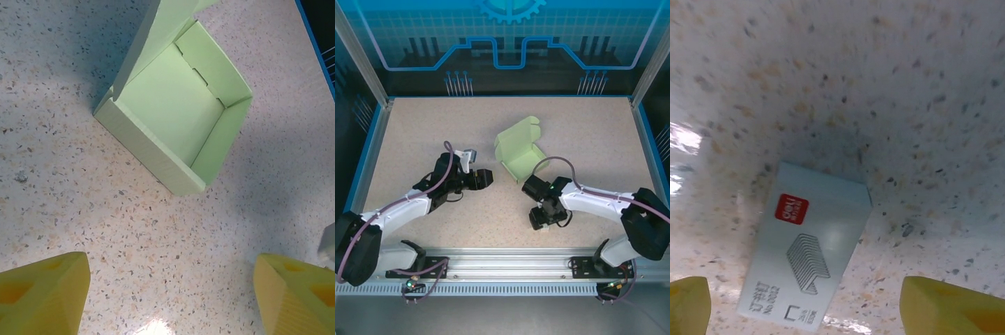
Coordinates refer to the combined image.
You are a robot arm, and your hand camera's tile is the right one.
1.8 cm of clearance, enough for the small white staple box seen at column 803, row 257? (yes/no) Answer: no
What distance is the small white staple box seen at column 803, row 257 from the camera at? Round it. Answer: 10 cm
